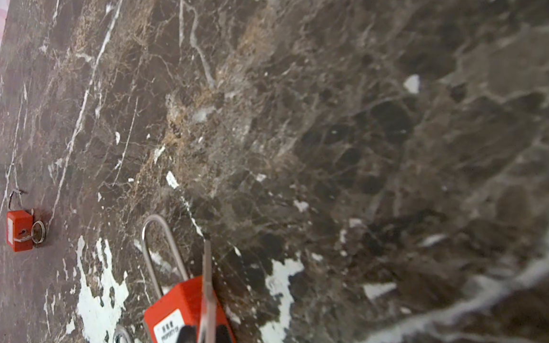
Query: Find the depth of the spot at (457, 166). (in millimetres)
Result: About 101 millimetres.
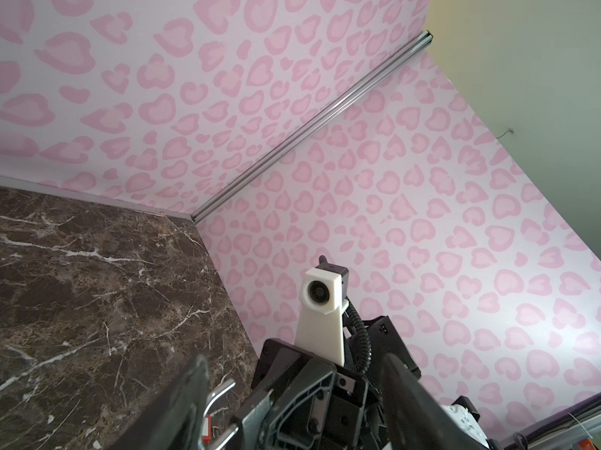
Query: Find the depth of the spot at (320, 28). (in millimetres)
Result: About 571 millimetres.
